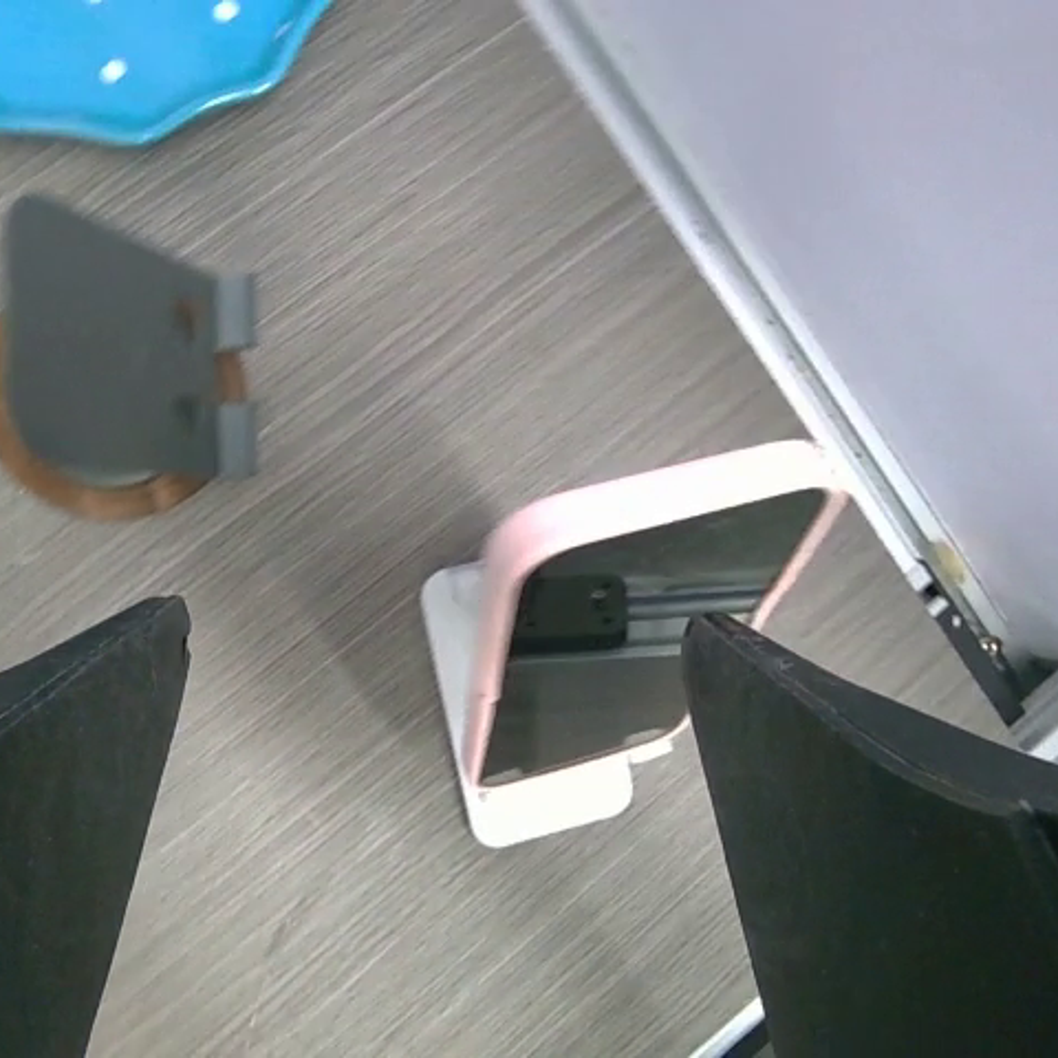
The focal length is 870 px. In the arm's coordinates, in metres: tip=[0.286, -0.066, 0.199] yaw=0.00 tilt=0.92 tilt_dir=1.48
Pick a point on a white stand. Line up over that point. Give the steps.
White stand: pixel (514, 814)
Spot straight below the gripper: (379, 595)
Gap right in the picture ≈ 0.053 m
Gap up in the picture ≈ -0.084 m
Picture right, in the arm's axes = (cos(yaw), sin(yaw)) = (cos(0.00), sin(0.00)) = (1.000, 0.000)
Picture up, in the arm's axes = (-sin(yaw), cos(yaw)) = (0.000, 1.000)
Move = gap right × picture right + gap up × picture up = 0.053 × (1.000, 0.000) + (-0.084) × (0.000, 1.000) = (0.053, -0.084) m
Target = tip + move = (0.286, -0.066) + (0.053, -0.084) = (0.339, -0.150) m
Distance to move = √(0.053² + (-0.084)²) = 0.099 m
Already lined up (within 0.02 m)? 0.099 ≥ 0.02, so no
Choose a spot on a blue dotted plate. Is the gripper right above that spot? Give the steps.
Blue dotted plate: pixel (106, 71)
Spot straight below the gripper: (379, 595)
Gap right in the picture ≈ -0.100 m
Gap up in the picture ≈ 0.188 m
Picture right, in the arm's axes = (cos(yaw), sin(yaw)) = (cos(0.00), sin(0.00)) = (1.000, 0.000)
Picture up, in the arm's axes = (-sin(yaw), cos(yaw)) = (0.000, 1.000)
Move = gap right × picture right + gap up × picture up = -0.100 × (1.000, 0.000) + 0.188 × (0.000, 1.000) = (-0.100, 0.188) m
Target = tip + move = (0.286, -0.066) + (-0.100, 0.188) = (0.186, 0.122) m
Distance to move = √((-0.100)² + 0.188²) = 0.213 m
Lined up (within 0.02 m)? 0.213 ≥ 0.02, so no
